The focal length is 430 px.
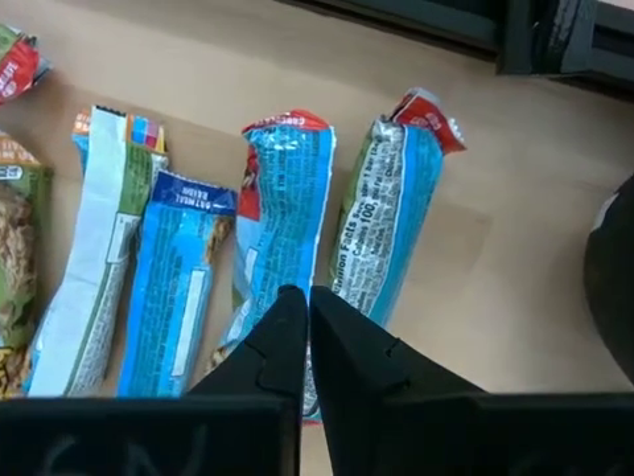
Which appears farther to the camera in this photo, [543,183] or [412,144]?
[543,183]

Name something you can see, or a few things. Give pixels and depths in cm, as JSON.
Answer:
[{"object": "blue granola bars", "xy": [283, 226], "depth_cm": 15.0}]

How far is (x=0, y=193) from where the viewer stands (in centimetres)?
15.8

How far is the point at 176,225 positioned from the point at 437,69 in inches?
4.40

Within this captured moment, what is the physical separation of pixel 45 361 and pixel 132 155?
0.089 m

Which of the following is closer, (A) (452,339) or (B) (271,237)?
(B) (271,237)

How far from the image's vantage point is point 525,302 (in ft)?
0.569

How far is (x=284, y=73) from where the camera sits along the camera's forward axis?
0.530 ft

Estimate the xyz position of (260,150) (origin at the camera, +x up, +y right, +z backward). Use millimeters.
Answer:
(30, -19, -145)

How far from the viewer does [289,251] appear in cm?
15.0

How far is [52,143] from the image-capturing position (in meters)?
0.170

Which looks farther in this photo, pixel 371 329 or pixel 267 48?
pixel 267 48

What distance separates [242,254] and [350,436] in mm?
97

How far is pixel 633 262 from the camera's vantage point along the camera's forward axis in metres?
0.123

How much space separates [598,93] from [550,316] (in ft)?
0.271

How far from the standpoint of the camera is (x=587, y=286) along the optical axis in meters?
0.154

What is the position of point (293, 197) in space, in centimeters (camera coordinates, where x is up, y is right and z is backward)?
(1.4, -0.8, -14.6)

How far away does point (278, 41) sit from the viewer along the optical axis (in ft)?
0.523
